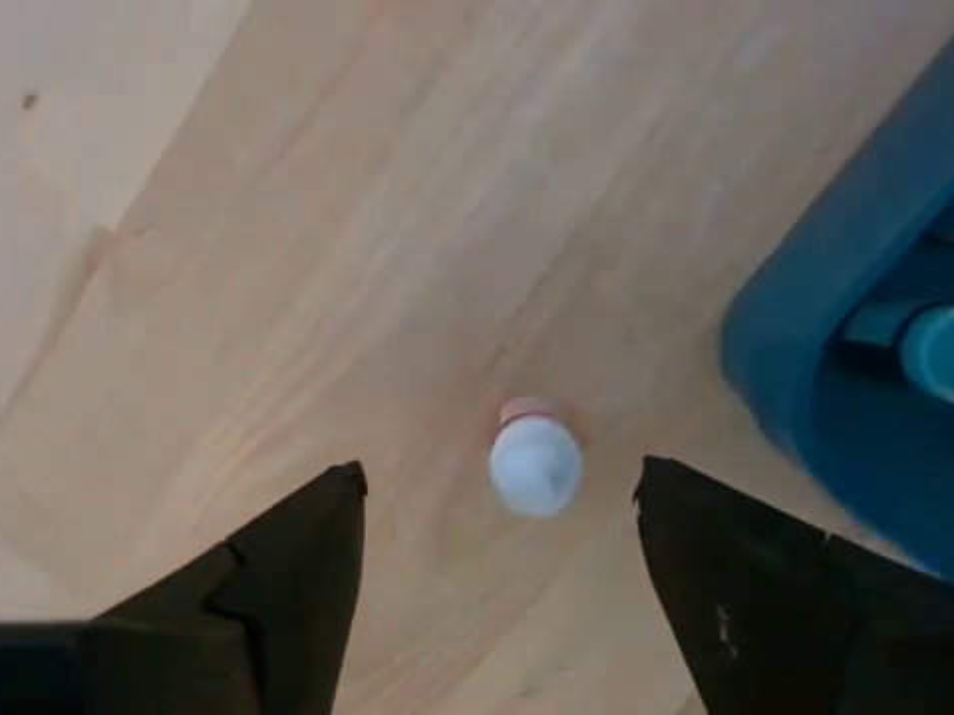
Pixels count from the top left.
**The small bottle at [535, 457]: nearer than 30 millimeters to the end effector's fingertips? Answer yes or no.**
yes

